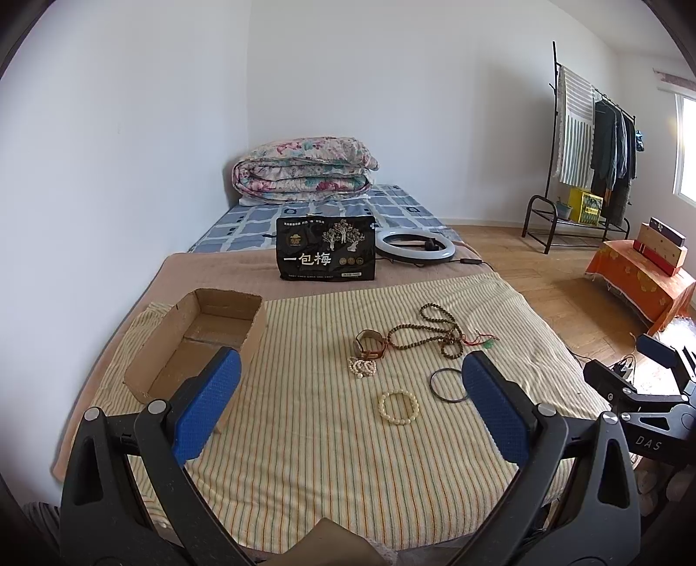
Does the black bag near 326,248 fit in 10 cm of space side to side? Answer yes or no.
no
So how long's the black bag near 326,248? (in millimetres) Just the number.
235
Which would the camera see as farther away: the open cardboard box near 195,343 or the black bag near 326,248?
black bag
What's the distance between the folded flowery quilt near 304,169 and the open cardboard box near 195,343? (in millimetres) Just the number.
1060
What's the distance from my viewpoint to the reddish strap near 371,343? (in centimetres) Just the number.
46.0
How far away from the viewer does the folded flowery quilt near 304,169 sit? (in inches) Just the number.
49.6
